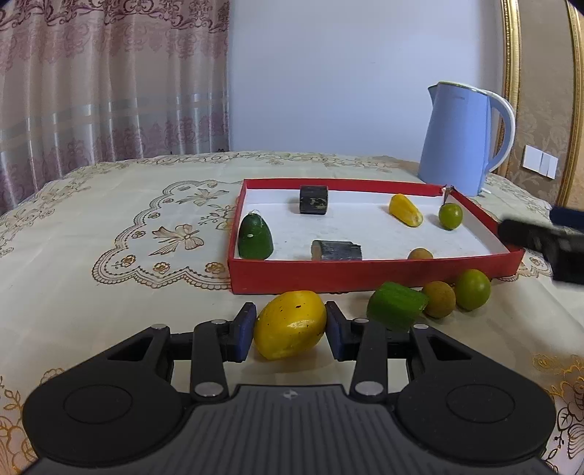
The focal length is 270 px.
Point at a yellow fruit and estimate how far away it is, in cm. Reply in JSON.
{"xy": [289, 323], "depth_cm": 12.8}
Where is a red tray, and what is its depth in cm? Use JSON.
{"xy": [365, 272], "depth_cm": 20.6}
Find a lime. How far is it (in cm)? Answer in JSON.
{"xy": [471, 289], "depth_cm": 18.9}
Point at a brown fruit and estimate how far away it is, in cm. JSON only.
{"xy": [439, 304], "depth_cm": 18.3}
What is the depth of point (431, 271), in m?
0.21
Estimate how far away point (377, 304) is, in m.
0.18
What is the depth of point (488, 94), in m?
0.38
